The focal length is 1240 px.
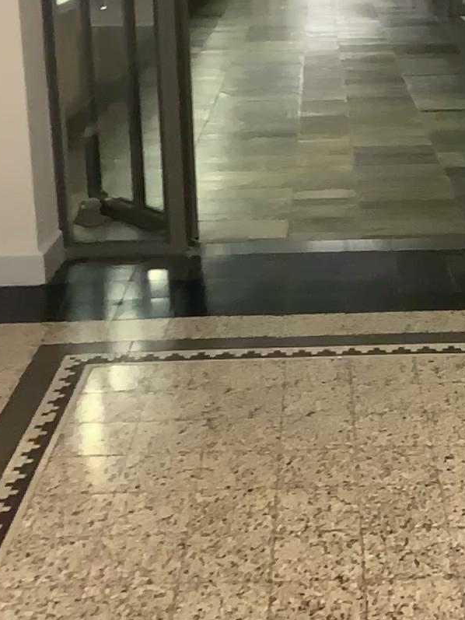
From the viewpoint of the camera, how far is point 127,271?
183 inches

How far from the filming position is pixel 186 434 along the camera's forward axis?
136 inches

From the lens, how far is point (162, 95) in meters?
4.86

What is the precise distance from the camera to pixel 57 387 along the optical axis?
12.5ft

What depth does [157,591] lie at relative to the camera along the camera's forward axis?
2758mm

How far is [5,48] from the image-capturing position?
4.43 m

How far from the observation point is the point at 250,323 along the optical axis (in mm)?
4258

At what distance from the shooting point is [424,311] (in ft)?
14.0
